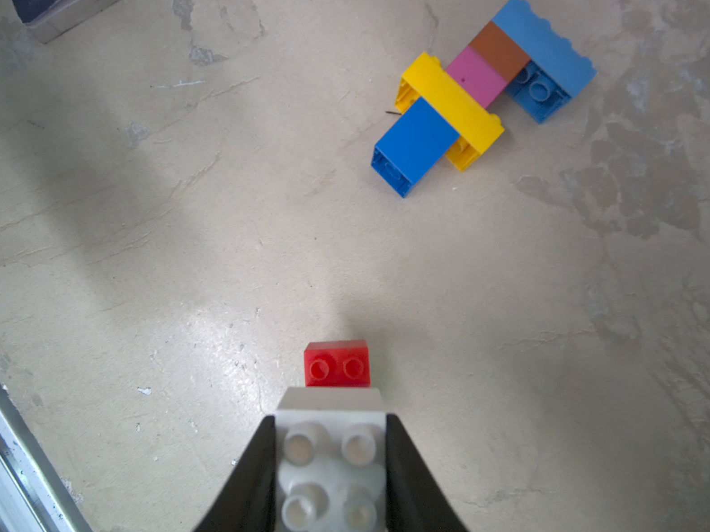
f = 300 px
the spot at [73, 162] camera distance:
20 centimeters
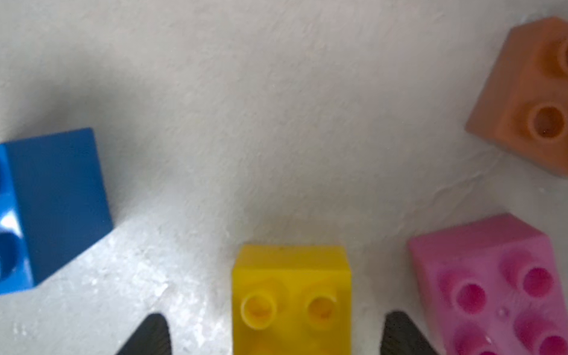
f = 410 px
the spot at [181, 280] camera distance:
14 centimeters
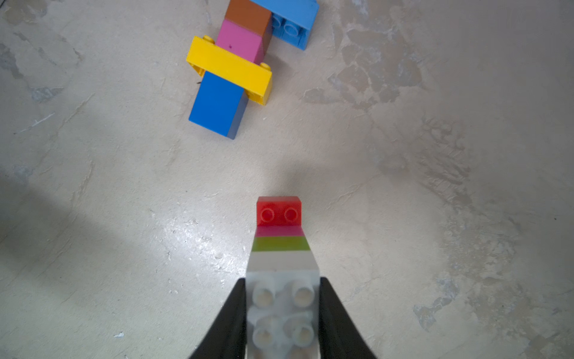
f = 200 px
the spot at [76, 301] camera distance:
20 centimeters
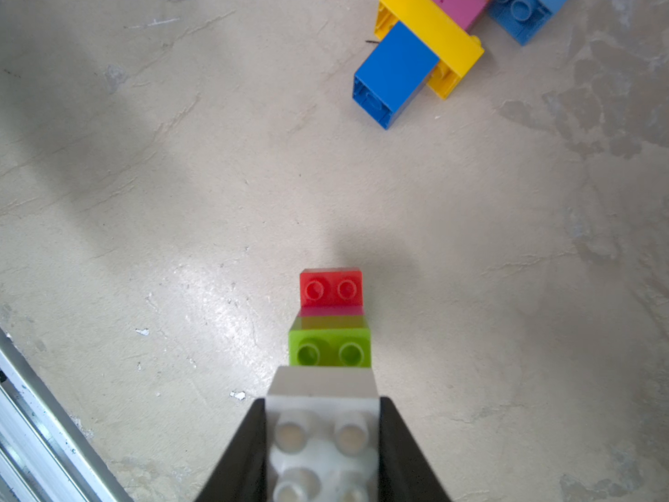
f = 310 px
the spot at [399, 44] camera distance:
18 centimeters
